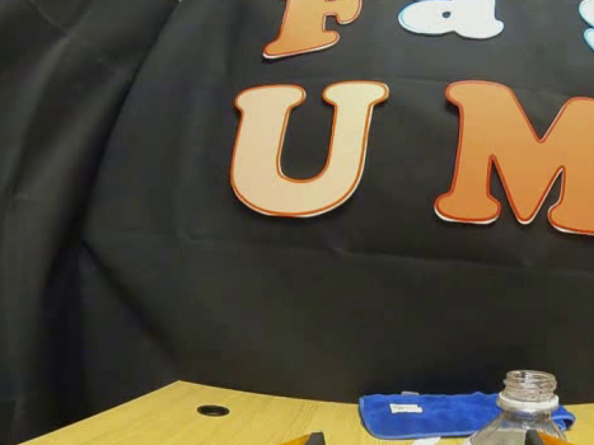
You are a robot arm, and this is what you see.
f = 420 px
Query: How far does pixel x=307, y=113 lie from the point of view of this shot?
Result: 71.1 cm
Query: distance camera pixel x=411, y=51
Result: 68.0 cm
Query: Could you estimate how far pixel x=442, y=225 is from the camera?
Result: 59.5 cm
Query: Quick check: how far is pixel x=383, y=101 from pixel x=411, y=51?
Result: 13.7 cm
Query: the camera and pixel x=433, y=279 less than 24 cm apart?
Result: No
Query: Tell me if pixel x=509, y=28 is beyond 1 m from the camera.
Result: No
